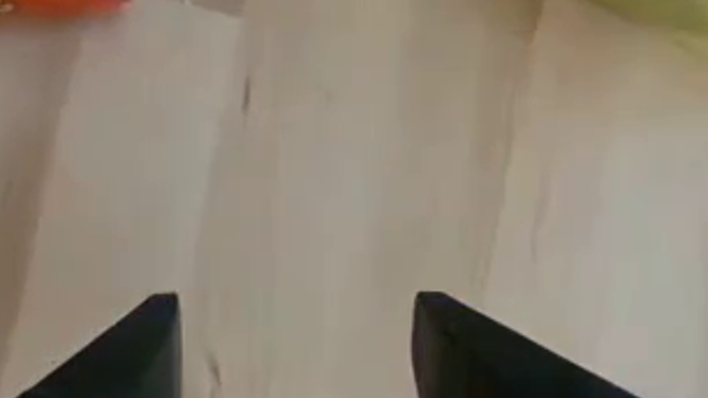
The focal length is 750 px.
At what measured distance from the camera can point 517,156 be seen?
0.242 m

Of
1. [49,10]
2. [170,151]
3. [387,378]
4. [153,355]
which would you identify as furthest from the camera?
[387,378]

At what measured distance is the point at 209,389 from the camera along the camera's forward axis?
198 millimetres

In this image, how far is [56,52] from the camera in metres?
0.177

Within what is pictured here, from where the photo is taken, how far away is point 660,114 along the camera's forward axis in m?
0.270

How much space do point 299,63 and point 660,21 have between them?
0.126 m

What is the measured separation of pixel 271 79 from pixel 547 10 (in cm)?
9.6

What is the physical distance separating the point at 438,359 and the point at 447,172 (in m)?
0.137

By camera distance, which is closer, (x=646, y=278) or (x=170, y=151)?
(x=170, y=151)

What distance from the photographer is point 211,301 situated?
19.8cm

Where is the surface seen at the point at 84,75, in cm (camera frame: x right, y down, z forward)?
(-6.8, -3.1, 18.1)

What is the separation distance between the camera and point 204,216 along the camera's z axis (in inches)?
7.74

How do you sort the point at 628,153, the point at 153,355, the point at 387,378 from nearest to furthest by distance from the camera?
the point at 153,355, the point at 387,378, the point at 628,153

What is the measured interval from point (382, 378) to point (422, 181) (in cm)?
5.9

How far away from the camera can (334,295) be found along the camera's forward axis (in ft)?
0.705

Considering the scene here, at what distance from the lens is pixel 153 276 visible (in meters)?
0.190

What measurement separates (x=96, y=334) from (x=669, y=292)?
0.194 m

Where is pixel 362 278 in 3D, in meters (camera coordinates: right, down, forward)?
(0.001, 0.023, 0.219)

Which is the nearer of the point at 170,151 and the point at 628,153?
the point at 170,151

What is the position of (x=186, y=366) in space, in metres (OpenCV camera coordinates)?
(-0.045, 0.045, 0.195)

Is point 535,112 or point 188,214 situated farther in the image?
point 535,112

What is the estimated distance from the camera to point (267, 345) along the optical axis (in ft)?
0.675

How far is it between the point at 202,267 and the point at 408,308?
0.065 m
